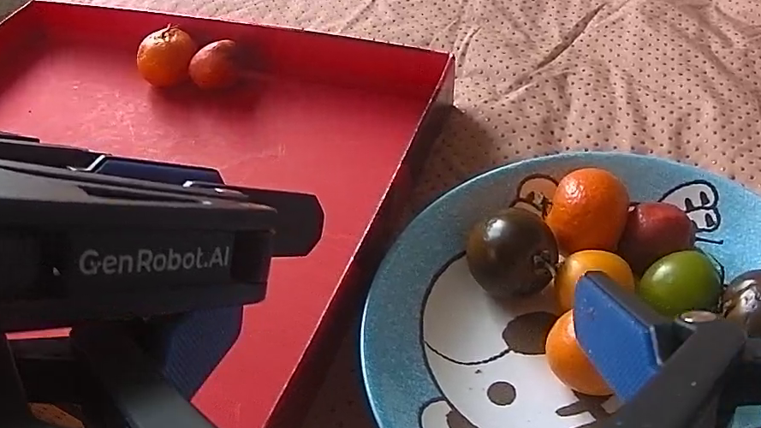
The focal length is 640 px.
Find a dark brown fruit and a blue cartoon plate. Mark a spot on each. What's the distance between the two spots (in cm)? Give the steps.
Dark brown fruit: pixel (512, 250), depth ≈ 24.5 cm
Blue cartoon plate: pixel (454, 370), depth ≈ 23.1 cm
Difference in the image plane ≈ 5.0 cm
Depth difference = 24.5 - 23.1 = 1.4 cm
Distance = sqrt(difference in the image plane^2 + depth difference^2) = sqrt(5.0^2 + 1.4^2) = 5.2 cm
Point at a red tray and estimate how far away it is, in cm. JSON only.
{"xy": [335, 118], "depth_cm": 34.6}
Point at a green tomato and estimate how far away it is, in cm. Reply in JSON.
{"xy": [683, 281], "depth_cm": 23.1}
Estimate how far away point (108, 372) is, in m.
0.072
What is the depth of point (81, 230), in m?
0.083
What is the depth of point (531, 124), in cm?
33.6
